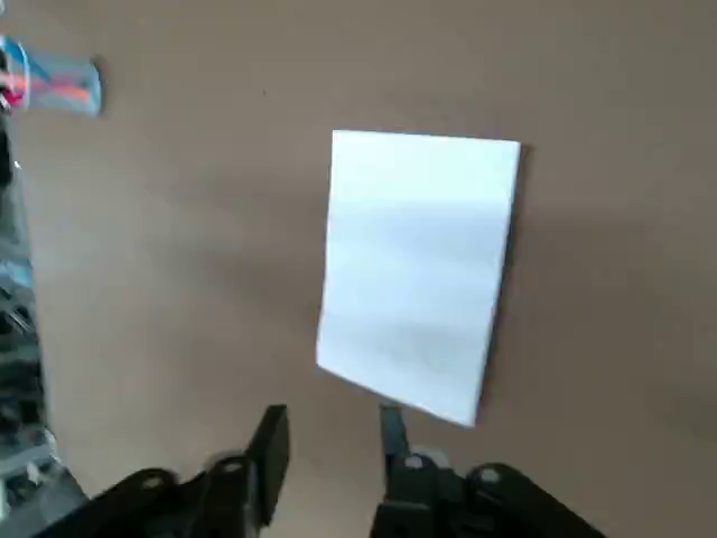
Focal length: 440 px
(1) Up or down in the image to point at the paper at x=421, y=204?
A. up
B. down
Solution: A
(2) How much reach is still needed along the approach axis to get level with the paper?
A. 1637 mm
B. 397 mm
C. 806 mm
D. 196 mm
Solution: D
(3) Is the paper left or right of the gripper, and by how much?
A. left: 56 mm
B. right: 56 mm
Solution: B
